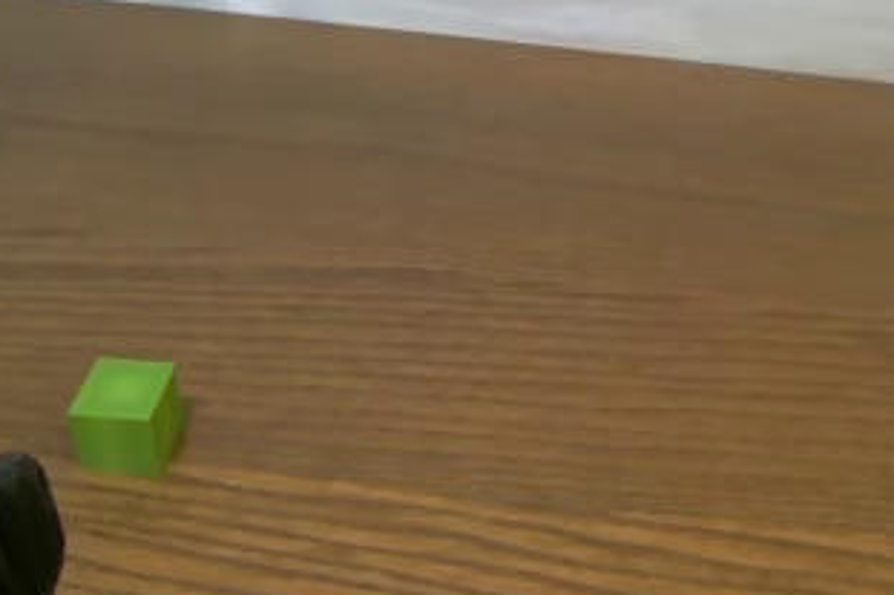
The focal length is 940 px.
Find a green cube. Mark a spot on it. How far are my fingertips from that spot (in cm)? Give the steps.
Where the fingertips would meet: at (516, 511), depth ≈ 9.9 cm
Green cube: at (130, 409), depth ≈ 30.1 cm
Ahead = object depth - fingertip depth = 30.1 - 9.9 = 20.2 cm
Right of the fingertips ≈ -12.3 cm
Down from the fingertips ≈ 2.9 cm
Total distance = √(ahead² + right² + down²) = √(20.2² + (-12.3)² + 2.9²) = 23.8 cm
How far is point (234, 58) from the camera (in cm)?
57.6
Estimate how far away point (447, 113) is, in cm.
53.9
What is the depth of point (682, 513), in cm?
31.4
